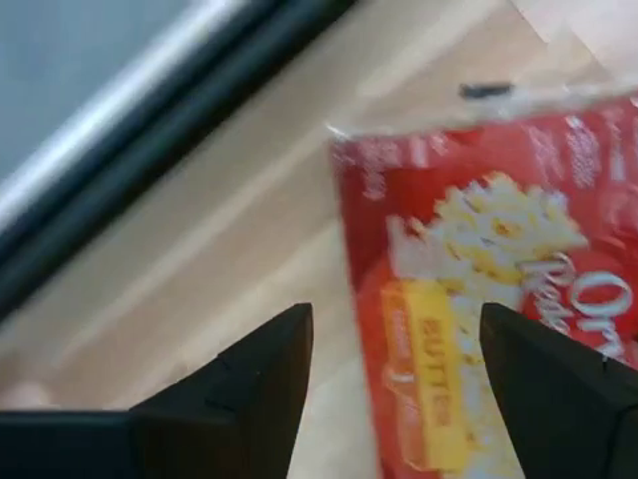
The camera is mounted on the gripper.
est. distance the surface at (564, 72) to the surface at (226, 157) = 12.4cm
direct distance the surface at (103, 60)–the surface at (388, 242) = 14.3cm
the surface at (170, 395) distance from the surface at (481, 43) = 14.4cm
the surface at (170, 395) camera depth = 6.3cm
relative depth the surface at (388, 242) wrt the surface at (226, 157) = -2.5cm
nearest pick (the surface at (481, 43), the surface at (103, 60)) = the surface at (481, 43)
